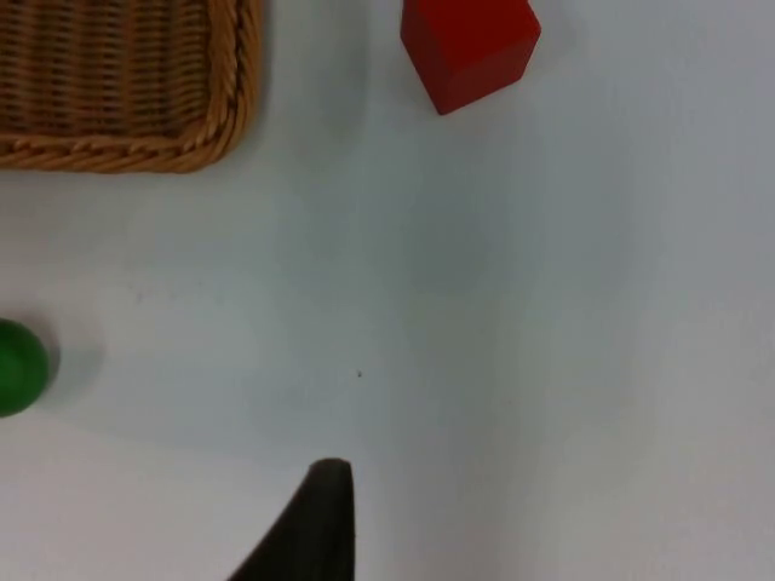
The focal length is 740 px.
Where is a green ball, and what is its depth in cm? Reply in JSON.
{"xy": [21, 366], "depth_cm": 31.6}
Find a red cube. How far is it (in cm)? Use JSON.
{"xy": [469, 47], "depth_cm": 33.6}
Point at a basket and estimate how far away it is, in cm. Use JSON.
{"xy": [133, 84], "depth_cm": 36.2}
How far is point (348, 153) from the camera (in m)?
0.373
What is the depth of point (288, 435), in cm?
34.5
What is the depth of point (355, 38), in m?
0.385
